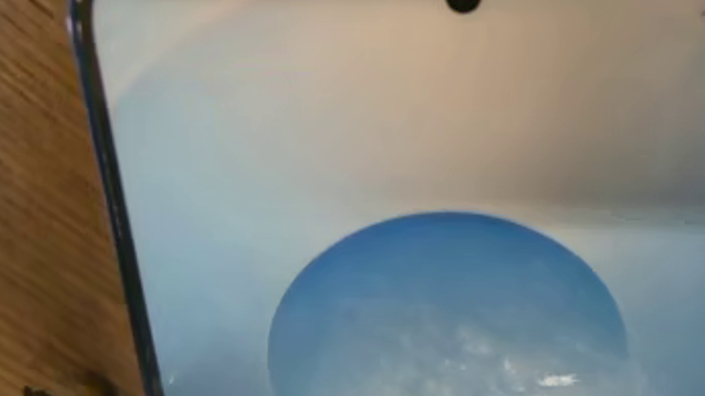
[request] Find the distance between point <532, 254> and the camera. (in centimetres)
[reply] 8 cm
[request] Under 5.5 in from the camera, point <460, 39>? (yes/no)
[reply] yes
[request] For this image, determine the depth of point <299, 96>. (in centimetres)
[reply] 7 cm
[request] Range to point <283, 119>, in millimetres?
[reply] 75 mm
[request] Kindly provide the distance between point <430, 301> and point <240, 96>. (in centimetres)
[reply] 3 cm
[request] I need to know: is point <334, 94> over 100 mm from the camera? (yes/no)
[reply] no
